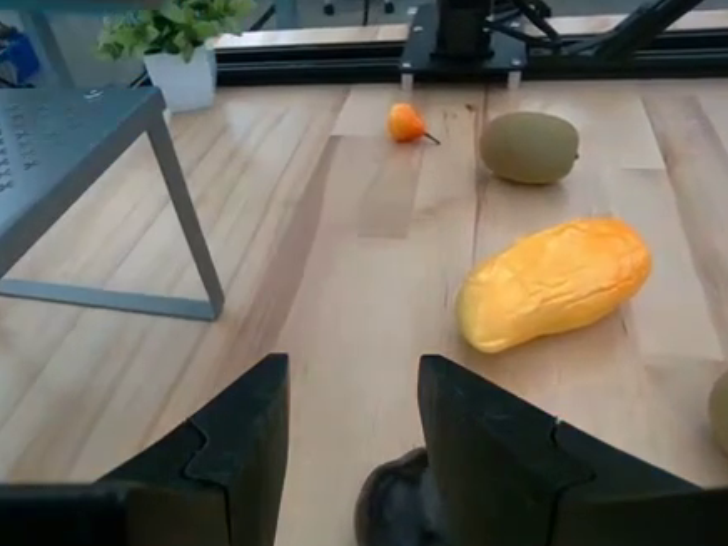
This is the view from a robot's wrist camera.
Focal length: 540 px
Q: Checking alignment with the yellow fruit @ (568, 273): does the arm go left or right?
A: right
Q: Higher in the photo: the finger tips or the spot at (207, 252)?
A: the spot at (207, 252)
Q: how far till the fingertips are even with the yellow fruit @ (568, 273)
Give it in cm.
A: 17.6
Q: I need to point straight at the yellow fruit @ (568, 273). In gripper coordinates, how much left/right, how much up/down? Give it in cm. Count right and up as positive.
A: [12.7, -3.4]
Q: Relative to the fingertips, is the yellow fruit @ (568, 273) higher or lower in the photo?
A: higher
